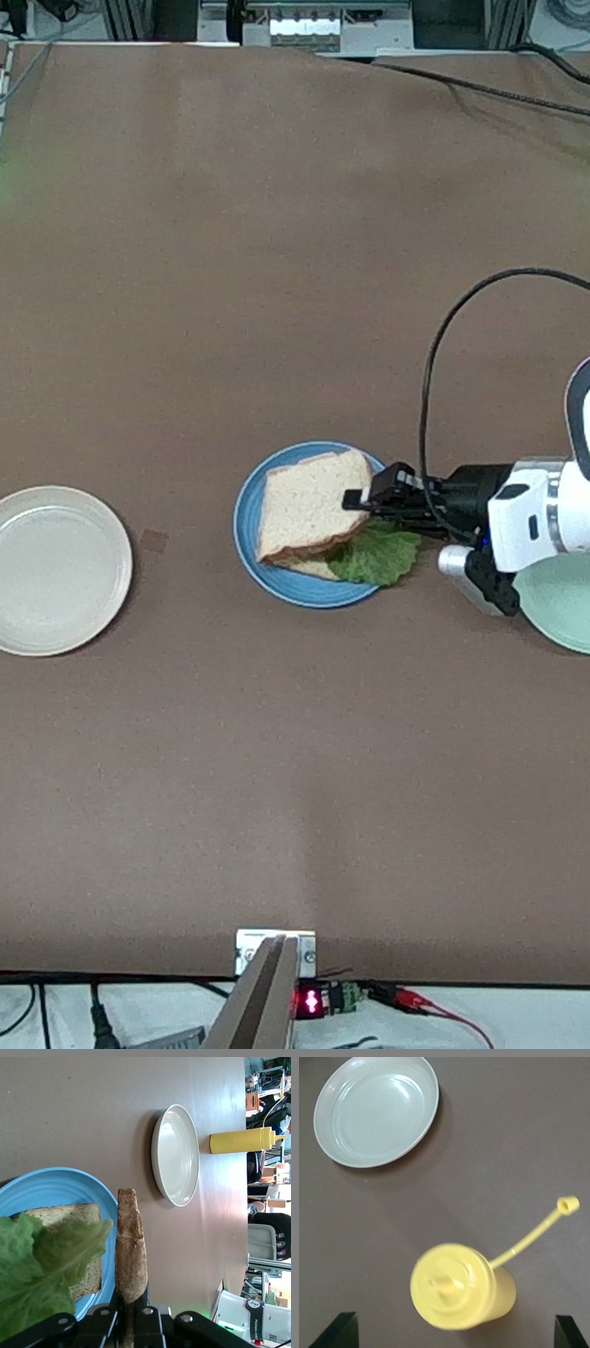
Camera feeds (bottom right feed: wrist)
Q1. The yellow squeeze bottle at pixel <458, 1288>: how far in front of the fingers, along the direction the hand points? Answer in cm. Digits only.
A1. 7.0

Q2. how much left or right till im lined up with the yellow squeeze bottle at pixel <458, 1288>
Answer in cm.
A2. left: 0.5

